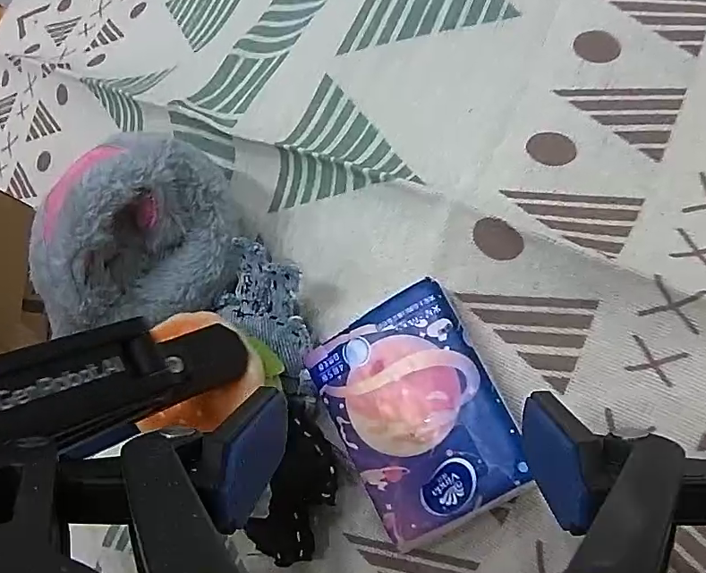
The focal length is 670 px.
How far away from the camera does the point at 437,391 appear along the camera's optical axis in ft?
0.65

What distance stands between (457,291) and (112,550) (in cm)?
18.9

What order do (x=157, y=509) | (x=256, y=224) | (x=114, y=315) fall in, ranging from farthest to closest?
(x=256, y=224) → (x=114, y=315) → (x=157, y=509)

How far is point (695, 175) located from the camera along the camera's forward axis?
0.644 feet

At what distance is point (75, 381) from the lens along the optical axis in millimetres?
133

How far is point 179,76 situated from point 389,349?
0.708ft

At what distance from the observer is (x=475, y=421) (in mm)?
192

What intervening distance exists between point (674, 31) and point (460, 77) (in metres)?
0.09

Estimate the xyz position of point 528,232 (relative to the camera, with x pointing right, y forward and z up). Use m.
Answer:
(0.056, 0.209, 0.017)

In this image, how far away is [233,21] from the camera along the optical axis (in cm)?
35.1

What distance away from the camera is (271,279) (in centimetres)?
24.3

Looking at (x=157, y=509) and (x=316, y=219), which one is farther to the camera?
(x=316, y=219)

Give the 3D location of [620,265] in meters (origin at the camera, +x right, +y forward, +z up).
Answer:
(0.082, 0.194, 0.006)

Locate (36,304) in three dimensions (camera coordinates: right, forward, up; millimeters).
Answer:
(-176, 342, -12)

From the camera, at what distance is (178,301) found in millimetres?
246

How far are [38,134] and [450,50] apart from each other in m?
0.31

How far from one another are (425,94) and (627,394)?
0.14 metres

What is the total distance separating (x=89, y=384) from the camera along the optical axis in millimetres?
135

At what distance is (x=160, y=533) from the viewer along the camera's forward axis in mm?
70

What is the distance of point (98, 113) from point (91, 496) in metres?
0.34

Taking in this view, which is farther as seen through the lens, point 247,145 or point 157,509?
point 247,145

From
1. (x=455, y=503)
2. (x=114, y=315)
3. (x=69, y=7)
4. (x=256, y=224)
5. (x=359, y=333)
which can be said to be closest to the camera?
(x=455, y=503)

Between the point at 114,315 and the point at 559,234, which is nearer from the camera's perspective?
the point at 559,234
